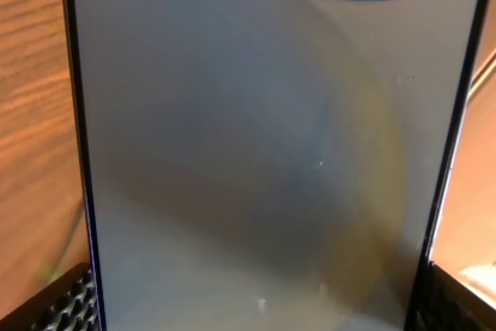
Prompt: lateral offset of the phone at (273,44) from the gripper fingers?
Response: 0.007 metres right.

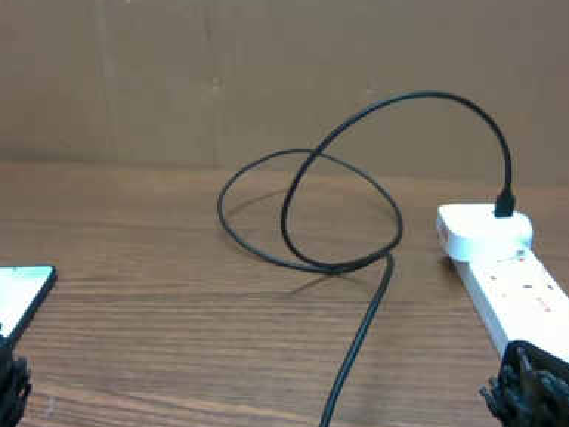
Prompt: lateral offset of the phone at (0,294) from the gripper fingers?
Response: 0.224 metres left.

